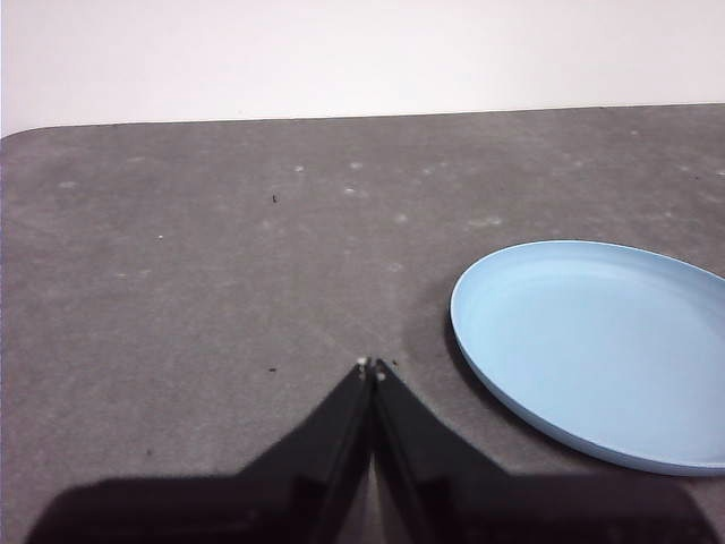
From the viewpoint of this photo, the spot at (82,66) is sixty-seven centimetres away.
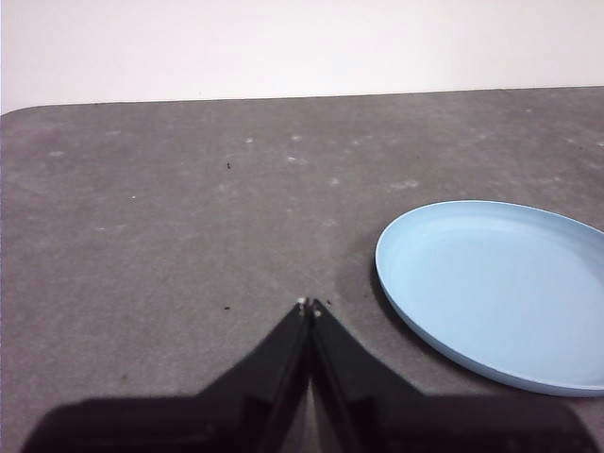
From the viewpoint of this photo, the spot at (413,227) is thirty-seven centimetres away.
